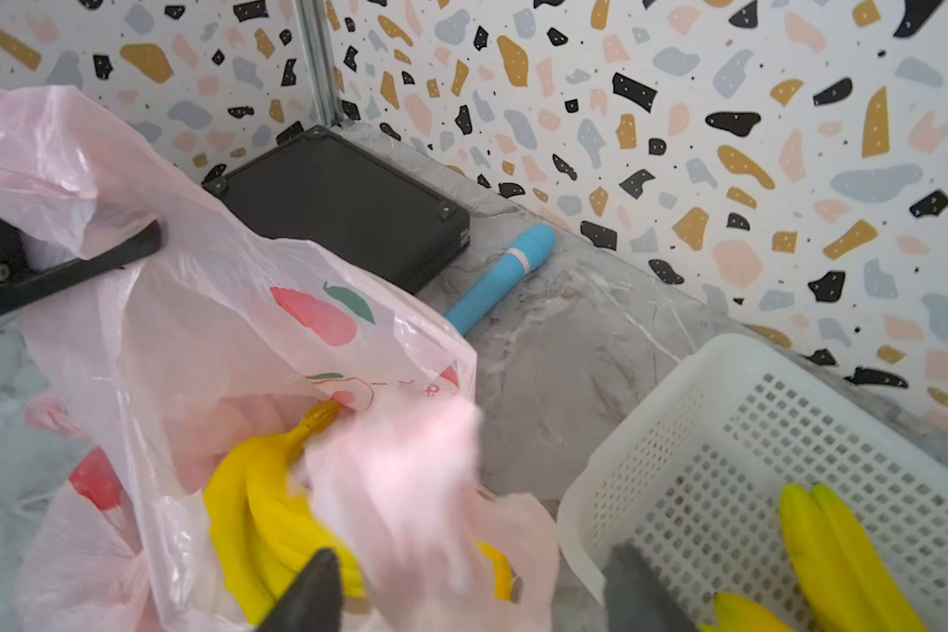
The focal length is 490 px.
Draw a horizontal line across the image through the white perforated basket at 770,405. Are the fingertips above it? no
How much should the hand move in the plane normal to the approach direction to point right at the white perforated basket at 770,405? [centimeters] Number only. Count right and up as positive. +26.4, -19.1
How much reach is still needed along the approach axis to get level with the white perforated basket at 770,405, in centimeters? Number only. 29.2
